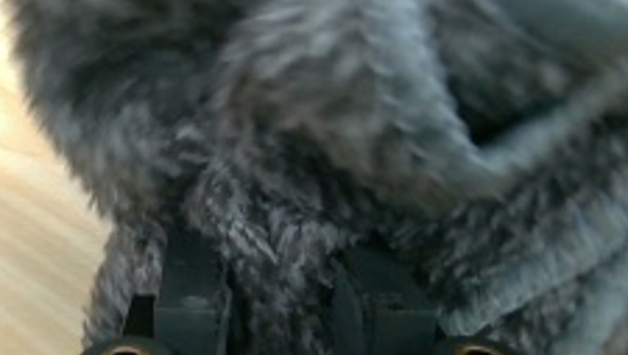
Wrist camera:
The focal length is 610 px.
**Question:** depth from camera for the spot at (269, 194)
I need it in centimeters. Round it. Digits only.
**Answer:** 9

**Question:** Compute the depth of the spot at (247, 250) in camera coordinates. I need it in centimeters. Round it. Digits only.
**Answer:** 9

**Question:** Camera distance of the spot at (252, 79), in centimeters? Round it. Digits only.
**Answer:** 9

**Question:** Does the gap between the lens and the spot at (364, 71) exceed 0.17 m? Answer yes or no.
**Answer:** no

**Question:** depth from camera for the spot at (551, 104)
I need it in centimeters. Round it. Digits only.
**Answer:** 9

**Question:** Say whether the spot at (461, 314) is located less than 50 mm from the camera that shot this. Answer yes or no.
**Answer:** no

